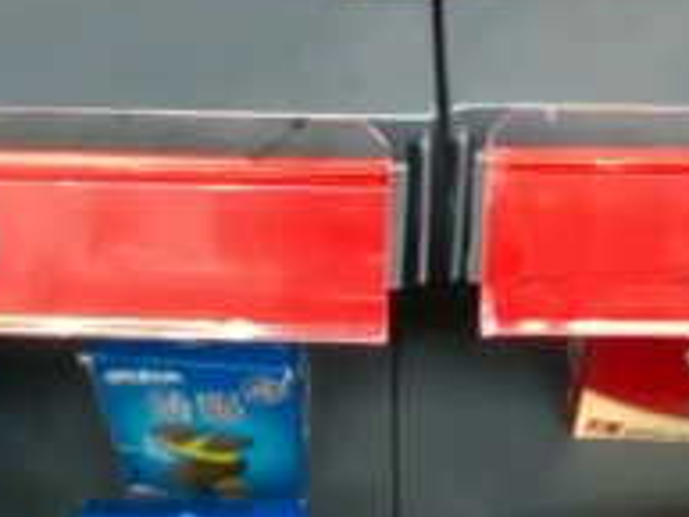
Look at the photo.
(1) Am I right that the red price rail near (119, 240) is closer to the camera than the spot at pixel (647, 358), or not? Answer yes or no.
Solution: yes
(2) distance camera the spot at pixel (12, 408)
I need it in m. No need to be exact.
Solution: It's roughly 0.66 m from the lens.
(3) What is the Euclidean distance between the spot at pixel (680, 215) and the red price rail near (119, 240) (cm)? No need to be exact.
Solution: roughly 11 cm
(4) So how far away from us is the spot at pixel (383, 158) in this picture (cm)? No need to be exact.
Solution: Depth: 24 cm.
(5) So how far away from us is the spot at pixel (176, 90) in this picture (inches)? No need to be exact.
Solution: 10 in or so.
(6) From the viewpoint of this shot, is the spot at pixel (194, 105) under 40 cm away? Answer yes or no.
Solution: yes
